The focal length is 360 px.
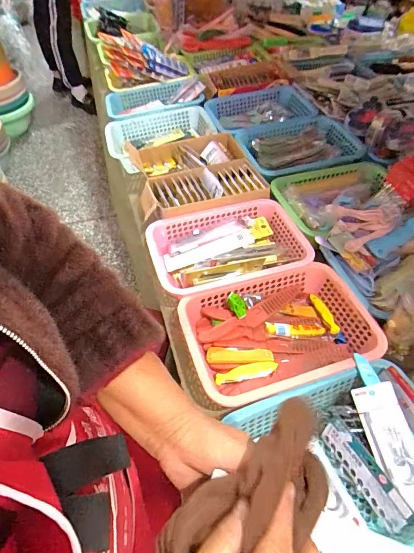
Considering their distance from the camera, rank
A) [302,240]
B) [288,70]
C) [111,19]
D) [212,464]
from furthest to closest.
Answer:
[111,19] > [288,70] > [302,240] > [212,464]

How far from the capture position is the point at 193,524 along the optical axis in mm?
259

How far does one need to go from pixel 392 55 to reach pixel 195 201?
3.738ft

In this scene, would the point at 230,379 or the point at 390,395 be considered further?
the point at 230,379

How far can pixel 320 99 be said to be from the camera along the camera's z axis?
3.631ft

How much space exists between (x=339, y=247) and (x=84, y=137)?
161.6cm

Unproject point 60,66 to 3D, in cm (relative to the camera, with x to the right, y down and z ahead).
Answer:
(-79.5, -113.8, 194.3)

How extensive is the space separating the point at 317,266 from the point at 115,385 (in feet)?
1.61

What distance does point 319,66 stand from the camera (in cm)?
131.6

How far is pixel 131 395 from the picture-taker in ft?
1.02

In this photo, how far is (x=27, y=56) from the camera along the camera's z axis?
2.13m

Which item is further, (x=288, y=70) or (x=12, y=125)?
(x=12, y=125)

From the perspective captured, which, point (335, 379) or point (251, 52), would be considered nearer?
point (335, 379)

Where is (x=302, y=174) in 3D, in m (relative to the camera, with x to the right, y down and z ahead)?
(0.237, -0.251, 0.886)

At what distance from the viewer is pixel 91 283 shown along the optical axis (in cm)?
32.3

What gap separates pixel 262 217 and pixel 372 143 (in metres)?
0.38

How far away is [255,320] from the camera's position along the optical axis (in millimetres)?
639

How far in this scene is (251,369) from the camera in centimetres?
59.7

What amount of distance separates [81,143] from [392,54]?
1466mm

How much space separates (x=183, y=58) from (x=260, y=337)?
4.013 ft

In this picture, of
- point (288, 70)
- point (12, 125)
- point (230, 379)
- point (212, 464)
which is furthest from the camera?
point (12, 125)

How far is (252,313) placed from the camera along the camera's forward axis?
2.126 ft

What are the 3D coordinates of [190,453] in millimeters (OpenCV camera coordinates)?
(-14, 144, 291)
